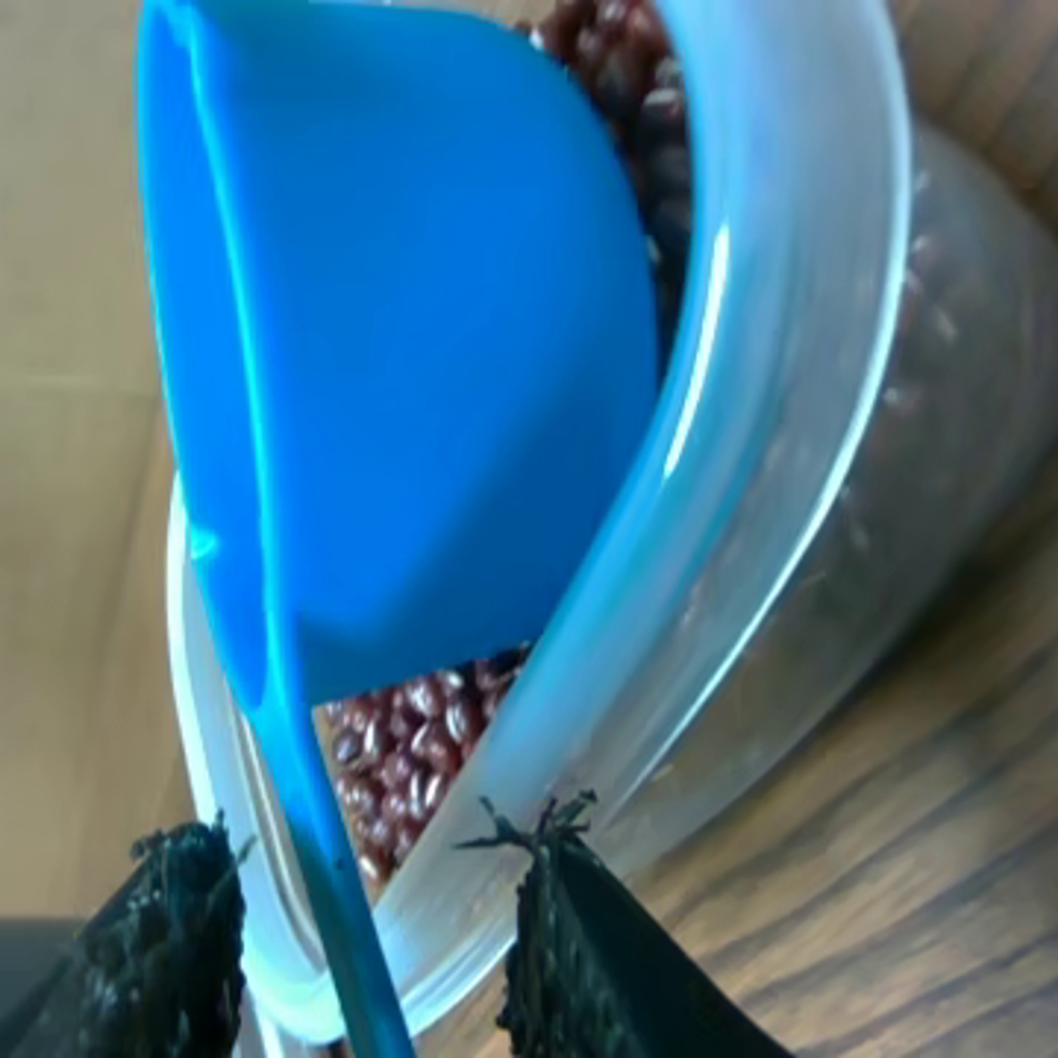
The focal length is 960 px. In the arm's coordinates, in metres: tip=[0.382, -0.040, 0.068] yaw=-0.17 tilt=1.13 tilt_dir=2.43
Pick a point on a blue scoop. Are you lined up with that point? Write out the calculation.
Blue scoop: pixel (407, 318)
Going straight down, the gripper lands at: (431, 868)
Offset right in the picture ≈ 0.005 m, ignoring height (the point only appears left of the landing spot because of the viewpoint)
Offset up in the picture ≈ 0.055 m
Picture right, in the arm's axes = (cos(yaw), sin(yaw)) = (cos(-0.17), sin(-0.17)) = (0.986, -0.169)
Picture up, in the arm's axes = (-sin(yaw), cos(yaw)) = (0.169, 0.986)
Move = offset right × picture right + offset up × picture up = 0.005 × (0.986, -0.169) + 0.055 × (0.169, 0.986) = (0.014, 0.053) m
Target = tip + move = (0.382, -0.040) + (0.014, 0.053) = (0.396, 0.013) m
Distance to move = √(0.014² + 0.053²) = 0.055 m
Lined up (within 0.02 m)? 0.055 ≥ 0.02, so no
